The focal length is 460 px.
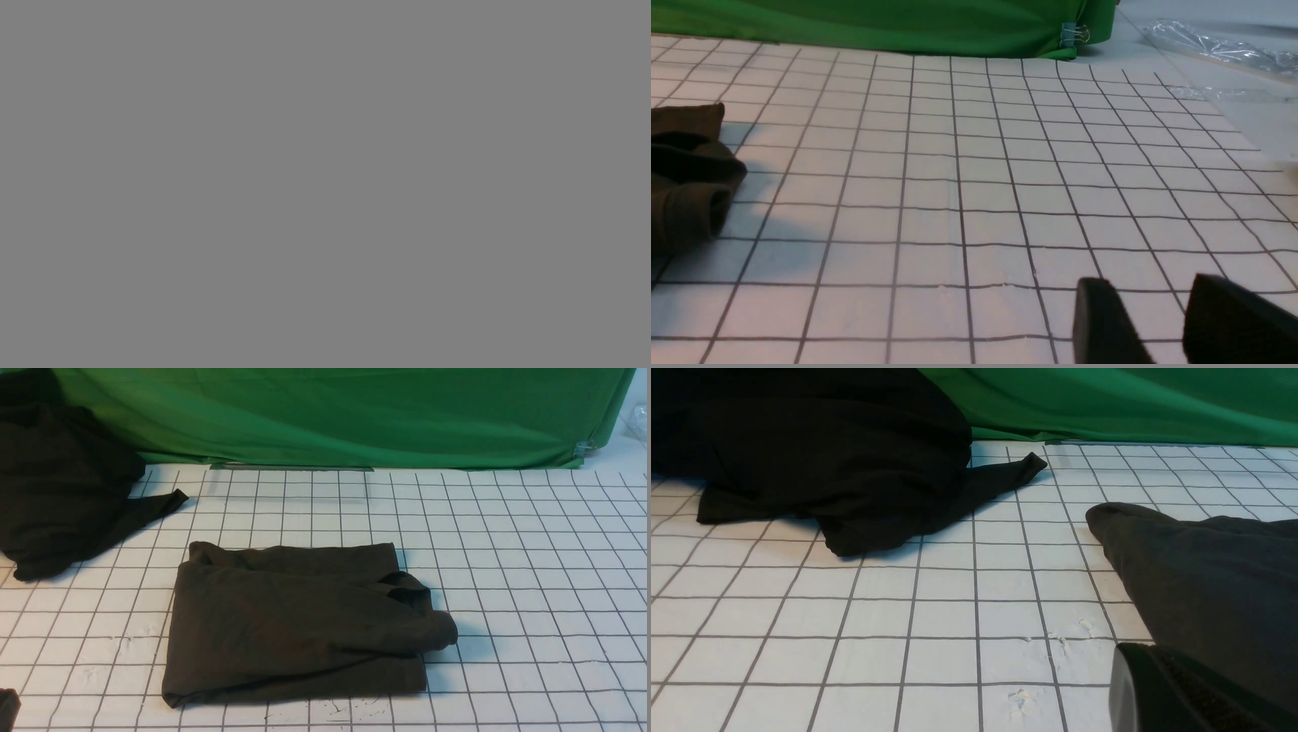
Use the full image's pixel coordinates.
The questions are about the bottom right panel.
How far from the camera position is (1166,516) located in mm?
449

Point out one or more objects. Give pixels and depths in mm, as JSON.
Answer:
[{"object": "tablecloth", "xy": [943, 621], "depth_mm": 345}]

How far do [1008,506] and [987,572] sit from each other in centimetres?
12.2

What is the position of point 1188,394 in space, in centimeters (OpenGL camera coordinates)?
(28.8, 21.9, -62.2)

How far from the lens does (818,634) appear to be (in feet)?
1.084

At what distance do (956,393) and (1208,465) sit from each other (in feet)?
1.129

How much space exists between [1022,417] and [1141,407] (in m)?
0.162

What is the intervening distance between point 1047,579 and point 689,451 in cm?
36.1

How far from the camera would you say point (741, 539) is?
1.398 ft

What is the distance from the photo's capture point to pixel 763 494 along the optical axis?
17.02 inches

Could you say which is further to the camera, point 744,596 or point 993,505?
point 993,505

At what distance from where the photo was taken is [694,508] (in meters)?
0.467

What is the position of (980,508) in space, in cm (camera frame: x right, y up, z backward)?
(0.5, 5.0, -48.8)

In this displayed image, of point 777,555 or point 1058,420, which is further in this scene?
point 1058,420

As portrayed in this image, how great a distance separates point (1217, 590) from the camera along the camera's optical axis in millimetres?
338

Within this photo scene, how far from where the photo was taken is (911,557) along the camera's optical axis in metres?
0.411

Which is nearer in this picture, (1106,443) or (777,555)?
(777,555)

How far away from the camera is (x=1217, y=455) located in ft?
2.070
